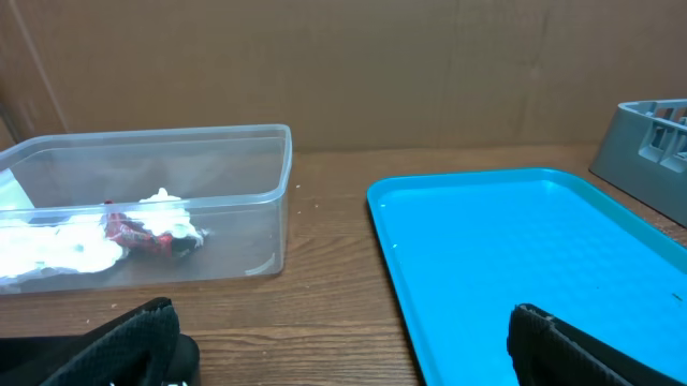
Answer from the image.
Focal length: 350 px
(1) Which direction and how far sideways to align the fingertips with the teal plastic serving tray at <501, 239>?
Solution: Estimate: 6.9 in right.
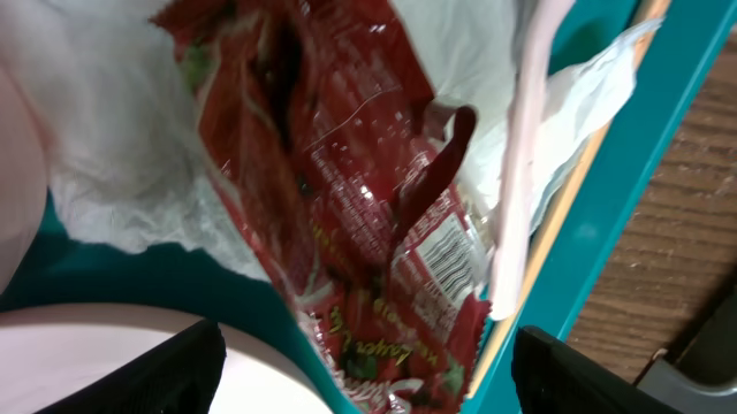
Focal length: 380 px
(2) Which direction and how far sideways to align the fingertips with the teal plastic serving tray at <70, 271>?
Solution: Estimate: 3.8 in left.
